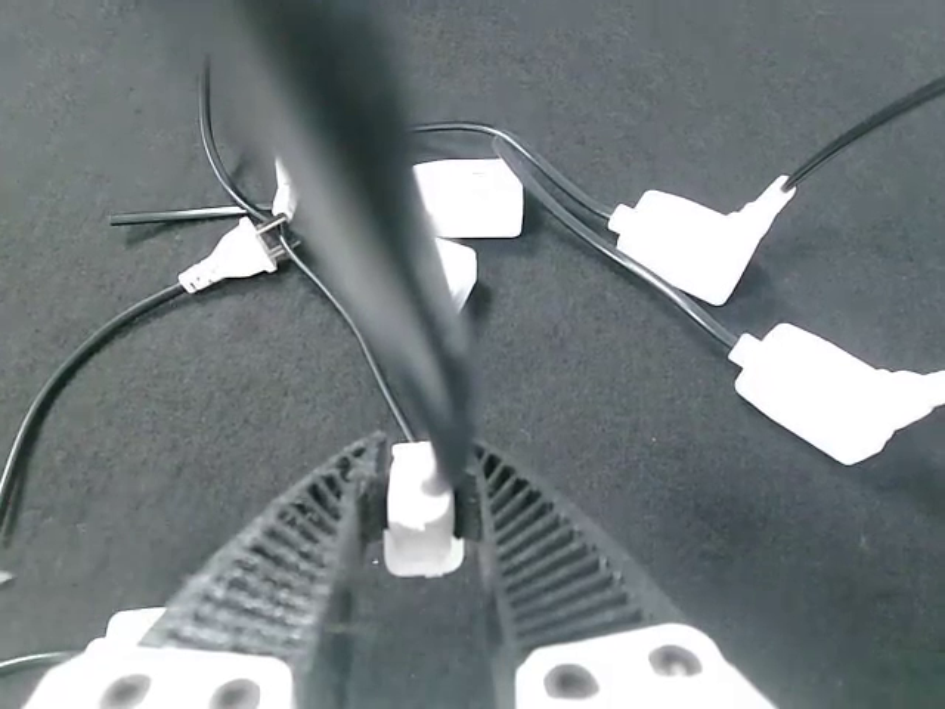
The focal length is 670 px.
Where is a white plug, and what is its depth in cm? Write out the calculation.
Location: (417, 533)
Endpoints: (387, 509), (454, 509)
Span in the image = 454 − 387 = 67 px
True span ≈ 1.2 cm
Depth = focal length × true span ÷ span in the image = 670 × 1.2 ÷ 67 = 12.0 cm
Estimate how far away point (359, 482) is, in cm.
11.4
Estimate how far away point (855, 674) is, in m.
0.21
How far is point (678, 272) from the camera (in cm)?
25.9
